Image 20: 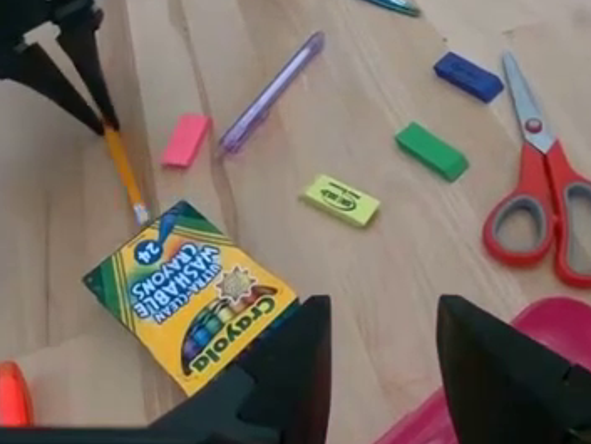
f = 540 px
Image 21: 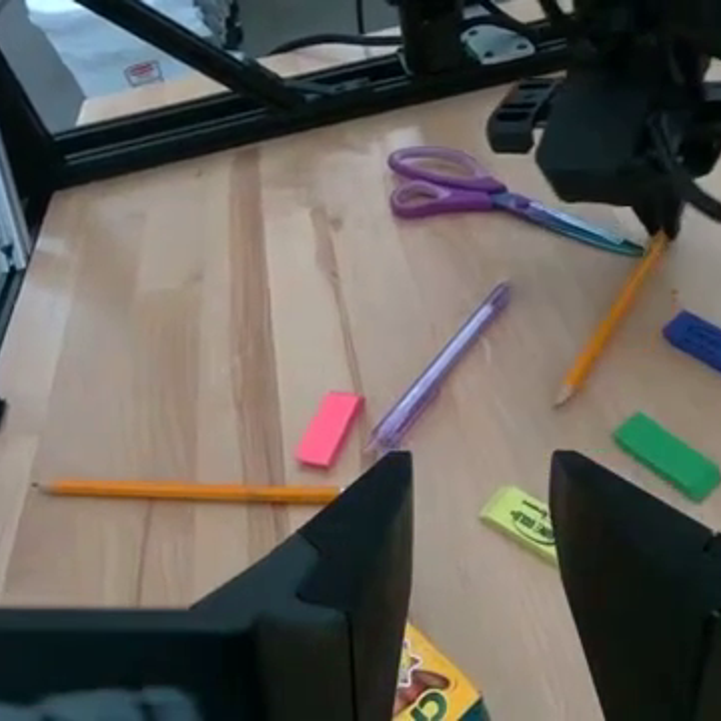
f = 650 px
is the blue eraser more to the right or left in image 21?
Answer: right
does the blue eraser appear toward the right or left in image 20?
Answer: right
